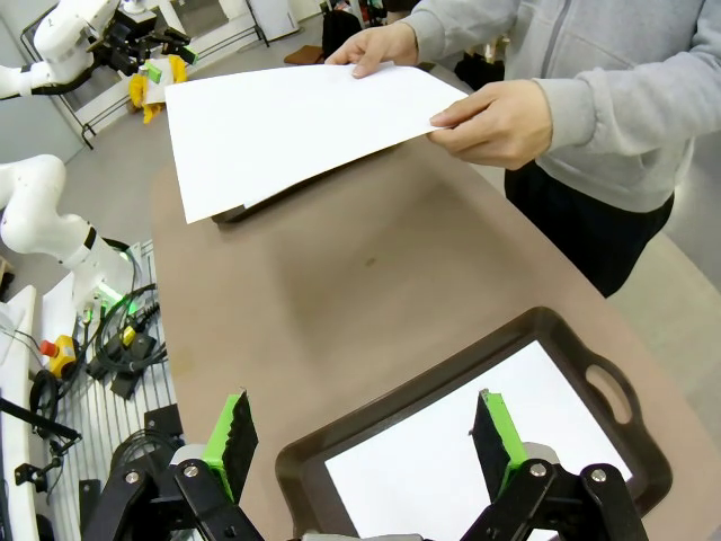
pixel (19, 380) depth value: 758 mm
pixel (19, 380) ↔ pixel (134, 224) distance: 1806 mm
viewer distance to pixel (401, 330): 533 mm
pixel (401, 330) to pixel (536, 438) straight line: 223 mm
